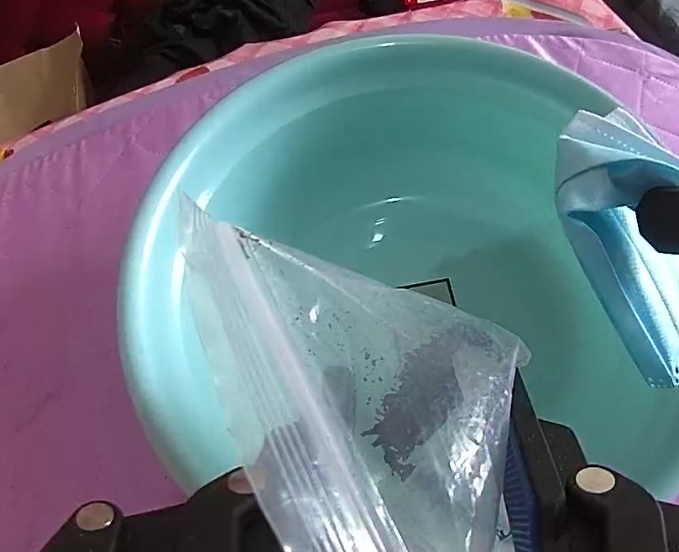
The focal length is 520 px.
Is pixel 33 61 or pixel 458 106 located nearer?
pixel 458 106

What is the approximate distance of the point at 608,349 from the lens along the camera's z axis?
0.817ft

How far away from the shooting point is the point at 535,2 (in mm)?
451

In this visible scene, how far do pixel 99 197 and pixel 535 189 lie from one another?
29.2 cm

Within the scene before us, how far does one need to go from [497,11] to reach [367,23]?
0.131 m

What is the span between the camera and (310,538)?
7.1cm

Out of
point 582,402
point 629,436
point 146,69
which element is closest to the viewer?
point 629,436

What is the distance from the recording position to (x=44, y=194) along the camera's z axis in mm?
342

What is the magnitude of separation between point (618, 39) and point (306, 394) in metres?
0.457

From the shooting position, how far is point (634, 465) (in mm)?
167

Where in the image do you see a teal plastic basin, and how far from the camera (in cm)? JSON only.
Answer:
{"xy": [158, 206], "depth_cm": 22.3}

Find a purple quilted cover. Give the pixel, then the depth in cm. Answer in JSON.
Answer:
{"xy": [7, 342], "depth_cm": 29.1}

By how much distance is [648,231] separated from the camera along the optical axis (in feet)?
0.398

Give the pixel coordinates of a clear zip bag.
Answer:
[359,342]

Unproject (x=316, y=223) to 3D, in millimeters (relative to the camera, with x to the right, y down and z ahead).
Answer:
(-14, -30, 303)

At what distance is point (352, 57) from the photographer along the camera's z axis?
262mm

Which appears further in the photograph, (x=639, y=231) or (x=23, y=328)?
(x=23, y=328)

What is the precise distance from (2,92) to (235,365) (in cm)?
103.4

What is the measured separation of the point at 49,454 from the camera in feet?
0.853

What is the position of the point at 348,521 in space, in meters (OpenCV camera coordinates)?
(0.000, 0.038, 0.073)
